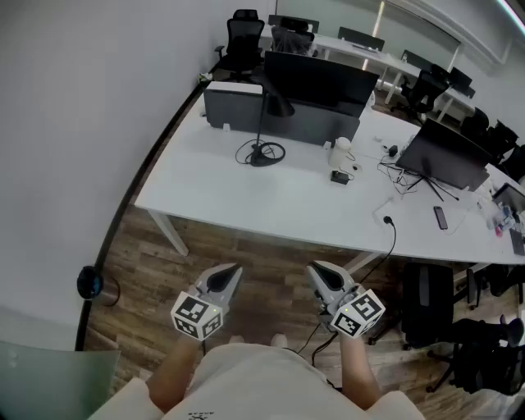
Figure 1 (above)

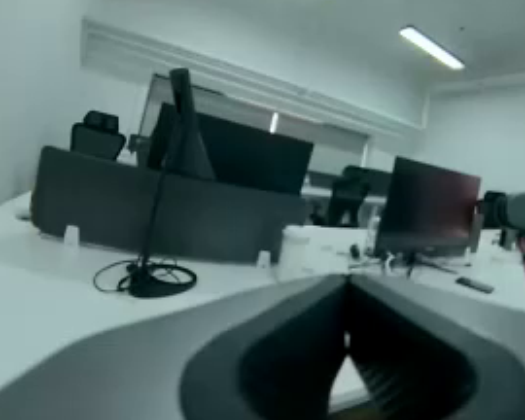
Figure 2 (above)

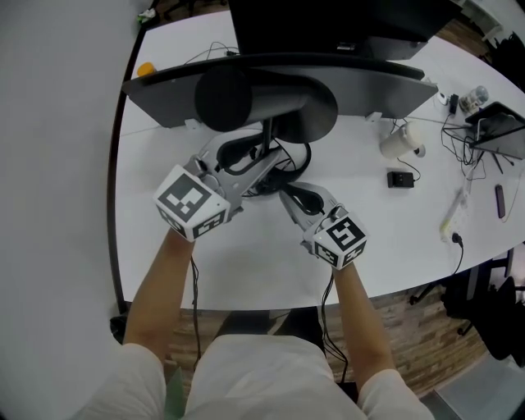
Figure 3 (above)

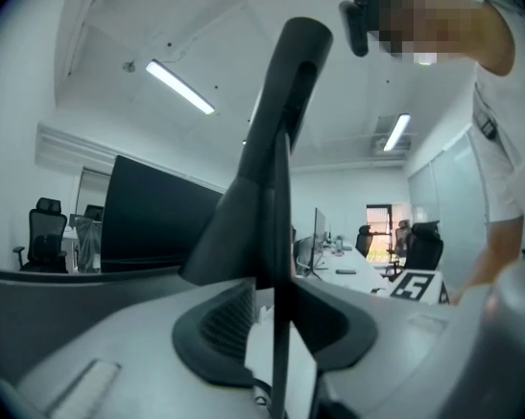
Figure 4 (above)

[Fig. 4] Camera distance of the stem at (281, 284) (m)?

Looks like 0.09 m.

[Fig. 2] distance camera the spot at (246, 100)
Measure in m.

The camera is 3.81 m from the spot at (246, 100).

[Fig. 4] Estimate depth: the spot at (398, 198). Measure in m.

I'd estimate 3.15 m.

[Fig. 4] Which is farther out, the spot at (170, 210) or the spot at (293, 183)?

Farther: the spot at (293, 183)

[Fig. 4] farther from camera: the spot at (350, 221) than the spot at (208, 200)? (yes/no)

Yes.

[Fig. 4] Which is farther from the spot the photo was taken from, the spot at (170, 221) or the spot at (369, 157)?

The spot at (369, 157) is deeper.

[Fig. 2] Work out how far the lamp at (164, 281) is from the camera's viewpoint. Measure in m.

About 0.78 m.

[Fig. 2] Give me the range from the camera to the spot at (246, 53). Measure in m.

The camera is 3.44 m from the spot at (246, 53).

